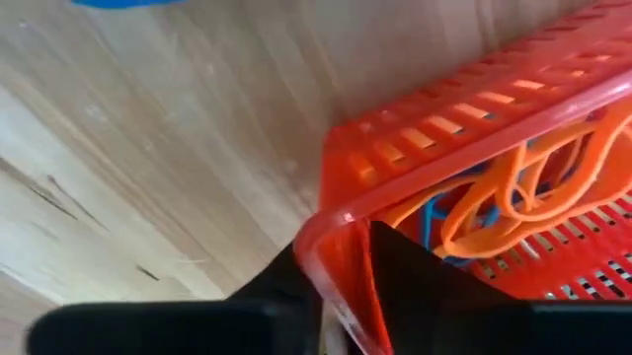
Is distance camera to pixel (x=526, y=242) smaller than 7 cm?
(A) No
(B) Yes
(A)
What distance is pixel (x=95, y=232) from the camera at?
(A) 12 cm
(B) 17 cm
(A)
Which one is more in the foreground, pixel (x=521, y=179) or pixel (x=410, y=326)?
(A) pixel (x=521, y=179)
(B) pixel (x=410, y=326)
(B)
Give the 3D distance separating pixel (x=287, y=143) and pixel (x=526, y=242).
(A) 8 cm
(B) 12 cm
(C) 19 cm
(B)
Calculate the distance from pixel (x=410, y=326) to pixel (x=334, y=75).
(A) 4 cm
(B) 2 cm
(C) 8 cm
(C)
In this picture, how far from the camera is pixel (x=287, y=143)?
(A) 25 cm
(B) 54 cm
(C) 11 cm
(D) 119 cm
(C)
